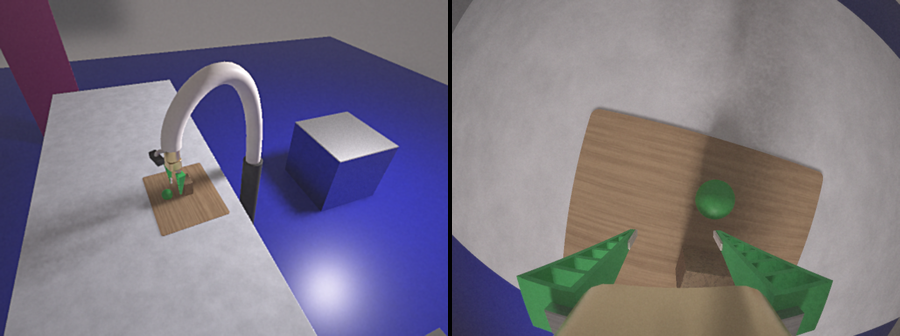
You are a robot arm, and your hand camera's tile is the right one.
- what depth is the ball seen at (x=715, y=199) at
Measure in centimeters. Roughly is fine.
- The ball seen at (x=715, y=199) sits about 19 cm away.
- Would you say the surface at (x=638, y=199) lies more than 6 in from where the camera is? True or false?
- True.
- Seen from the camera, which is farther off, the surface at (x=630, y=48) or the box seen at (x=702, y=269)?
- the surface at (x=630, y=48)
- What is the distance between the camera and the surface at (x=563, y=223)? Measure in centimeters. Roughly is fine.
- Roughly 23 cm from the viewpoint.
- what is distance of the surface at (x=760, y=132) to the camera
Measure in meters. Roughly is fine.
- 0.24 m or so.
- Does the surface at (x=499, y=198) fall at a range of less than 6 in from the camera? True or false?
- False.
